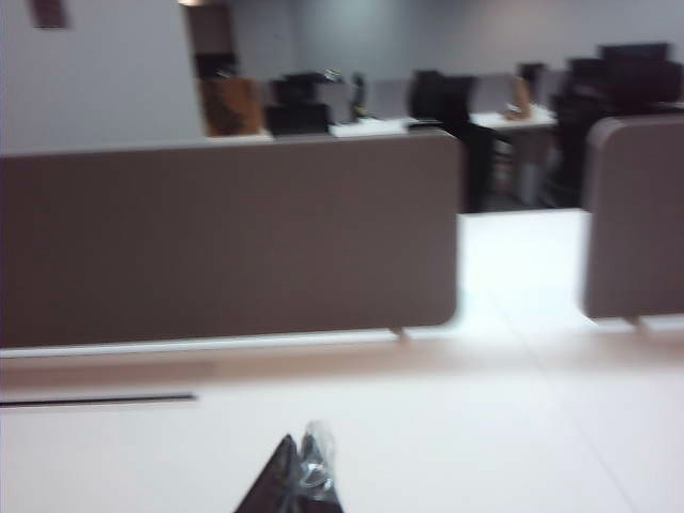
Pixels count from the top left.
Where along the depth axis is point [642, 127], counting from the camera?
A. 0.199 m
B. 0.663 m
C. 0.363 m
B.

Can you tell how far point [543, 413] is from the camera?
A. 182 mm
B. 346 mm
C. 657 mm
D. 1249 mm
C.

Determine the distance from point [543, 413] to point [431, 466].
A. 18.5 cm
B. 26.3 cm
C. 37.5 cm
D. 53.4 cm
A.

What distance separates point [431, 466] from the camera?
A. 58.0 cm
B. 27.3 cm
A.

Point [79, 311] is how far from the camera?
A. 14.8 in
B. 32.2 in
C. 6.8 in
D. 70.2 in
B.

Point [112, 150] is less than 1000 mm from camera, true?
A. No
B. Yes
B.

